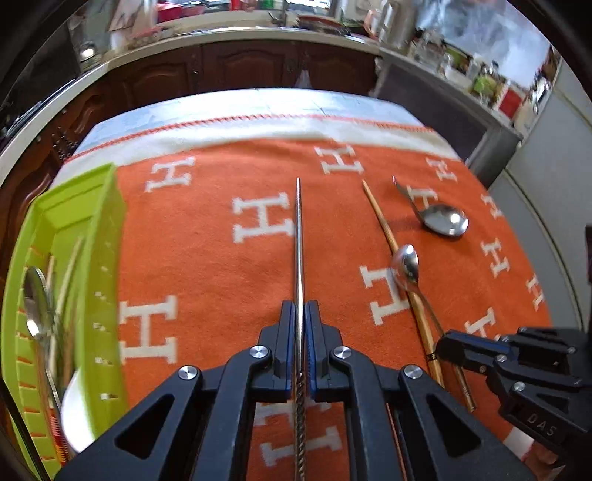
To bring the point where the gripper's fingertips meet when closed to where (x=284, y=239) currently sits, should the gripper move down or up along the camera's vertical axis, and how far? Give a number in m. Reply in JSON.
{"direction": "up", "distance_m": 0.044}

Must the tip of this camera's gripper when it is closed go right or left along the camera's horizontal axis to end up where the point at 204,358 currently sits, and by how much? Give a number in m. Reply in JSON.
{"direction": "left", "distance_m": 0.054}

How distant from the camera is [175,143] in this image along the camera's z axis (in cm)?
21.9

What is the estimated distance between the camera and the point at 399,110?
0.398 meters

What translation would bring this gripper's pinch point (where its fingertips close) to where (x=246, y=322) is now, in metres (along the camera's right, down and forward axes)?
(-0.030, 0.009, 0.003)

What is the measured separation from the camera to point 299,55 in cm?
64.0

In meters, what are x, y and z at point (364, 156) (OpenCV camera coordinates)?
(0.083, -0.112, 0.244)

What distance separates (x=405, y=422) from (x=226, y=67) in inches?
38.00

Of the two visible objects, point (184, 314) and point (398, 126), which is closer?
point (184, 314)

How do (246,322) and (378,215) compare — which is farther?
(378,215)

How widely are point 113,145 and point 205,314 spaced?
284mm

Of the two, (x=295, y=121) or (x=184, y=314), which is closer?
(x=184, y=314)

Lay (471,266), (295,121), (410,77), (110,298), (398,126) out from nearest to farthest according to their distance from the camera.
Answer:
(110,298)
(471,266)
(295,121)
(398,126)
(410,77)

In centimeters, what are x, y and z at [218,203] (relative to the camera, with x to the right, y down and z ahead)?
(-6.3, -4.0, 18.0)

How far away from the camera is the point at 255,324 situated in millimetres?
134

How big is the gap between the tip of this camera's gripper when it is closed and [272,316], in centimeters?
1.7

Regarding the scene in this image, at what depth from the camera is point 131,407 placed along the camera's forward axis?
8.9 centimetres

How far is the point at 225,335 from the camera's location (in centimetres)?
12.8

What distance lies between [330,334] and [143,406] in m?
0.083

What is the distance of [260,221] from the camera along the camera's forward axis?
0.175 metres

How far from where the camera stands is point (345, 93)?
0.838 m

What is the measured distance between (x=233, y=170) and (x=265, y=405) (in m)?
0.195

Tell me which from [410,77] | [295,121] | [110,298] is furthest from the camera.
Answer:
[410,77]

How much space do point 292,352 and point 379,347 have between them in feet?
0.250

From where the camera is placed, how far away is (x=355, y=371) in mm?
73

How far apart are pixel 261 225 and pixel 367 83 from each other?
3.458 feet

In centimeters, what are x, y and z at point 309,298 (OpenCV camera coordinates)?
(0.9, 3.1, 14.8)
